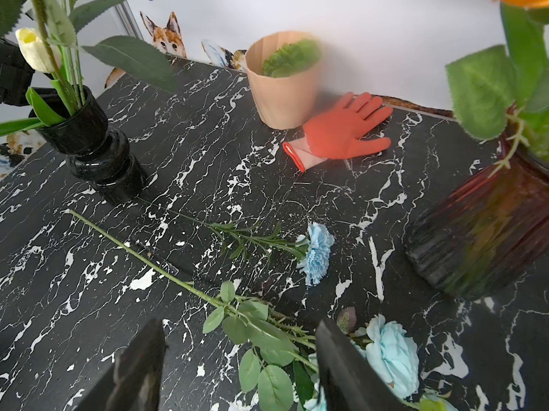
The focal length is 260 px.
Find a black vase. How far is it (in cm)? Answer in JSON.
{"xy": [95, 146], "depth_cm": 39.6}
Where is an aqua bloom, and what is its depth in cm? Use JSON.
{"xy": [391, 352], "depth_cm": 25.0}
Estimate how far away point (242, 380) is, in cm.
28.5
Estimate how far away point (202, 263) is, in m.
0.394
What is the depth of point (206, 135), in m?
0.543
